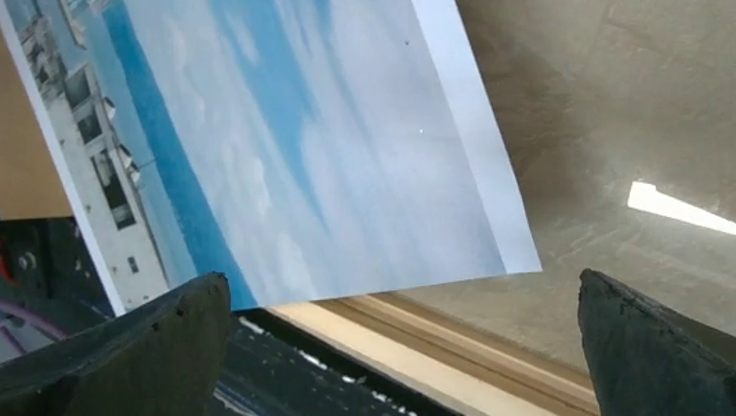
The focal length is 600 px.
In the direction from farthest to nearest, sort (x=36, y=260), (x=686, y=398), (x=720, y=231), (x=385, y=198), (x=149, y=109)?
(x=36, y=260)
(x=149, y=109)
(x=385, y=198)
(x=720, y=231)
(x=686, y=398)

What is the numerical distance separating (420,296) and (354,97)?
9.5 centimetres

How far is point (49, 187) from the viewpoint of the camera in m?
0.40

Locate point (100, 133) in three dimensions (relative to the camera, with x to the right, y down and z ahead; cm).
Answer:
(-14.5, -4.1, 33.3)

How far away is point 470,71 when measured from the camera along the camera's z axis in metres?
0.18

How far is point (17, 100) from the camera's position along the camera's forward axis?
0.39 meters

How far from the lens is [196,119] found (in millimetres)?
271

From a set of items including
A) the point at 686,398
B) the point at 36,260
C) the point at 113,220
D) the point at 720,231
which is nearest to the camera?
the point at 686,398

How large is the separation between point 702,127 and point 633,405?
100 mm

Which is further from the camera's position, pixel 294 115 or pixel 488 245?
pixel 294 115

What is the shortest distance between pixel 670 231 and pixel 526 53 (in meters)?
0.07

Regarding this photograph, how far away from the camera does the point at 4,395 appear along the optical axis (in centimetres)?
7.4

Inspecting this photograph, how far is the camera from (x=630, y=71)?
0.582ft

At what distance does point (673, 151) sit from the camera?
0.585 feet

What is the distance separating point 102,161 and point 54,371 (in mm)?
276

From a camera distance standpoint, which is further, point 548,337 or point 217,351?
point 548,337

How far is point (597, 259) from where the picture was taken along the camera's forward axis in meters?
0.20

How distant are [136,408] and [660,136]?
16.0cm

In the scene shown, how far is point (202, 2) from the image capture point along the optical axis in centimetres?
24.5

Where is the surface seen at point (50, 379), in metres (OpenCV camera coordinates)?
(-0.042, 0.022, 0.082)

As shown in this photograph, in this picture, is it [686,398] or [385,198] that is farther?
[385,198]

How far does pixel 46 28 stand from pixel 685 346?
357mm

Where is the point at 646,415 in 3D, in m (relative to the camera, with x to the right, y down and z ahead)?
(0.049, 0.036, 0.103)
